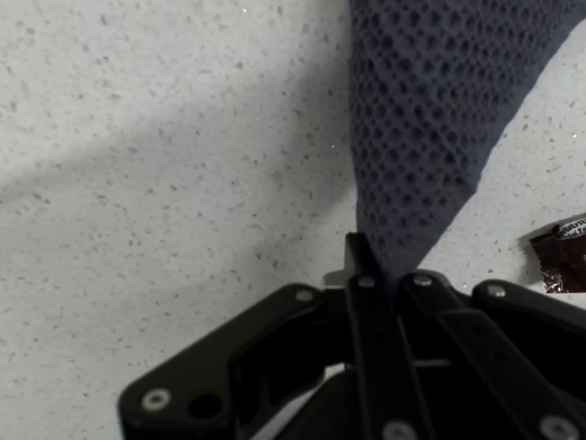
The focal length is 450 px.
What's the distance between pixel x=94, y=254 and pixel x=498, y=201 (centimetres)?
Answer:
19.0
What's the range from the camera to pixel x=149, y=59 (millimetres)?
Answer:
163
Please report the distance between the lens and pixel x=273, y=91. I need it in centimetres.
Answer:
17.5
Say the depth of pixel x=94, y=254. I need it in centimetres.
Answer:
20.2
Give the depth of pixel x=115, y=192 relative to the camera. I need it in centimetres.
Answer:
18.8
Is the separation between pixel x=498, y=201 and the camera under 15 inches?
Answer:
yes
